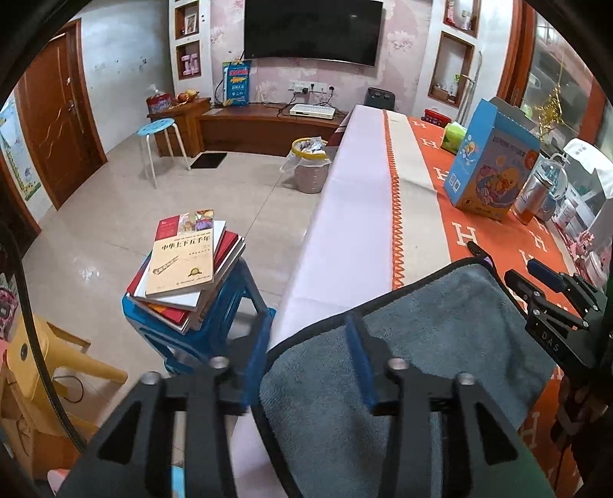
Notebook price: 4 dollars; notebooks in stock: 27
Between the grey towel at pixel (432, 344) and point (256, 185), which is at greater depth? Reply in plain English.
point (256, 185)

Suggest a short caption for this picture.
Grey mat on a living room table

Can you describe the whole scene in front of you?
You are looking over a long table with a grey, dark-edged mat on a white and orange covering, with a blue box and glass containers towards the right. To the left, a stack of books sits on a blue plastic stool on a shiny tiled floor. A dark TV hangs on the far wall above a low wooden cabinet, and black gripper parts show at the bottom and right edges.

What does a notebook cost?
4 dollars

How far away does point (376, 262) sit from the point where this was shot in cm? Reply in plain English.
Approximately 23.2 cm.

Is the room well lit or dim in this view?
Well lit

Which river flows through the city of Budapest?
The Danube flows through Budapest.

